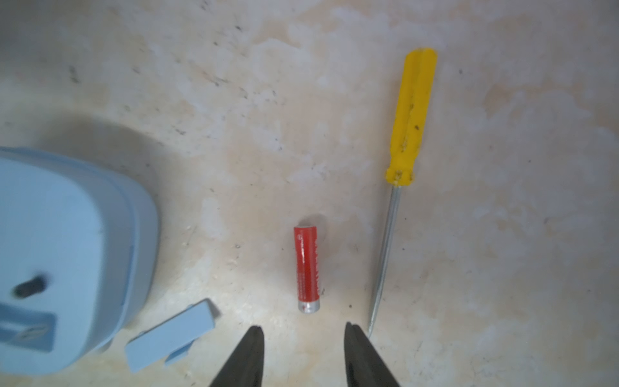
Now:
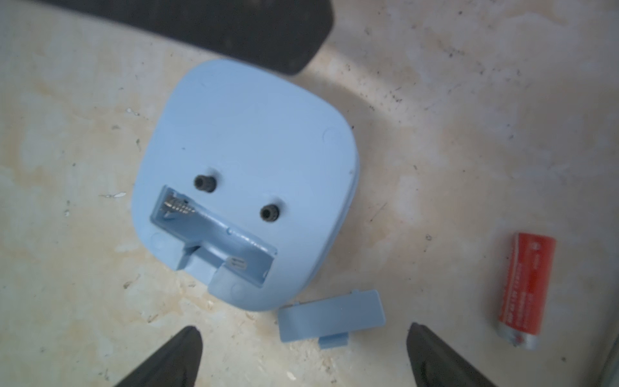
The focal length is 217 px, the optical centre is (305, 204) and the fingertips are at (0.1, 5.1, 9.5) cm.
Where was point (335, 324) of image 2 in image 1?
[174, 341]
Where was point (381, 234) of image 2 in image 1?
[199, 253]
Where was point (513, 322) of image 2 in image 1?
[299, 297]
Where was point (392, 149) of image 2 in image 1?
[188, 178]
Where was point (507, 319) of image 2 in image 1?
[297, 295]
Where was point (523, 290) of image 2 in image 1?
[299, 272]
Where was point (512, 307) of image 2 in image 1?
[298, 286]
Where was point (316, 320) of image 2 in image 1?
[158, 343]
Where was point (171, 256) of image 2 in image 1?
out of view
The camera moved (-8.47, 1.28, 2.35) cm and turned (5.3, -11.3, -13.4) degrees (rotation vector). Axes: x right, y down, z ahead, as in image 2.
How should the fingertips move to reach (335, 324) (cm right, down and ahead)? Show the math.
Same point in image 1: (174, 341)
Lens distortion: small
Corrected for the turn = (174, 341) rotated by (-5.3, 11.3, 13.4) degrees = (193, 326)
Disparity in x = 193 − 335 = -142 px
Pixels from centre = 193 − 305 = -112 px
Depth = (focal length × move right − pixels from centre × move ahead) ÷ disparity = (217 × (-8.47) − (-112) × 2.35) ÷ (-142) = (-1837.99 − (-263.2)) ÷ (-142) = -1574.79 ÷ (-142) = 11.1 cm
Right of the camera ≈ 1.5 cm
Down from the camera ≈ 5.7 cm
From the fingertips = (right, down, depth) − fingertips = (1.5, 5.7, 11.1) − (0.1, 5.1, 9.5) = (1.4, 0.6, 1.6) cm
If I closed now, would that point be between the fingertips? maybe
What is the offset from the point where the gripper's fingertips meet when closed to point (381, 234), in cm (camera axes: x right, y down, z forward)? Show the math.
Same point in image 1: (199, 253)
Lens distortion: small
Corrected for the turn = (199, 253) rotated by (-5.3, 11.3, 13.4) degrees = (236, 250)
Disparity in x = 236 − 381 = -145 px
Pixels from centre = 236 − 305 = -69 px
Depth = (focal length × move right − pixels from centre × move ahead) ÷ disparity = (217 × (-8.47) − (-69) × 2.35) ÷ (-145) = (-1837.99 − (-162.15)) ÷ (-145) = -1675.84 ÷ (-145) = 11.6 cm
Right of the camera = (x − centre x) × depth ÷ focal length = (381 − 305) × 11.6 ÷ 217 = 4.1 cm
Down from the camera = (y − centre y) × depth ÷ focal length = (234 − 204) × 11.6 ÷ 217 = 1.6 cm
From the fingertips = (right, down, depth) − fingertips = (4.1, 1.6, 11.6) − (0.1, 5.1, 9.5) = (4.0, -3.5, 2.1) cm
If I closed now, would that point be between the fingertips? no
